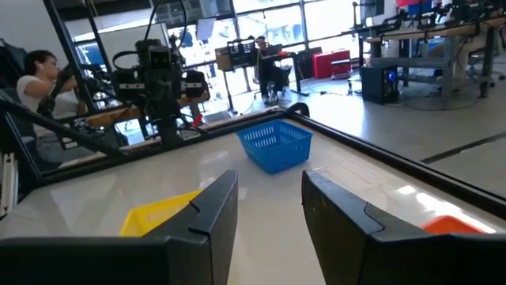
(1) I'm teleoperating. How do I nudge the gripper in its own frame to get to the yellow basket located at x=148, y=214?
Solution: left: 15.7 cm, down: 16.9 cm, forward: 20.5 cm
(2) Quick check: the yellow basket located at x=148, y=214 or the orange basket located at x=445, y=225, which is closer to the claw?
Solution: orange basket
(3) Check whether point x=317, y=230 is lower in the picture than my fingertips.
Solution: yes
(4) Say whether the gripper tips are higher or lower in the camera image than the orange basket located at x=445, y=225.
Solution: higher
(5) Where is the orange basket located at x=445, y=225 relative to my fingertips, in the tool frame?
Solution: right: 16.8 cm, down: 9.9 cm, forward: 9.7 cm
